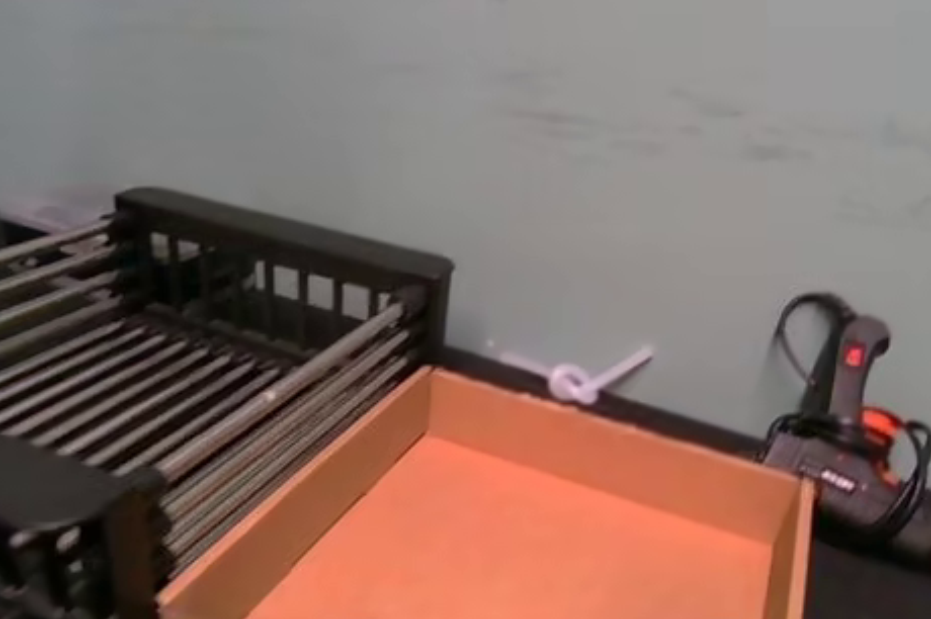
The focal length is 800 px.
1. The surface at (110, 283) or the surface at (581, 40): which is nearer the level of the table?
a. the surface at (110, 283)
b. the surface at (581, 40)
a.
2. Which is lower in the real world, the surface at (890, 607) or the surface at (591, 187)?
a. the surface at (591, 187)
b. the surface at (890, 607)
b.
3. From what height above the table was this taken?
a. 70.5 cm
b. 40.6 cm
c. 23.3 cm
c.
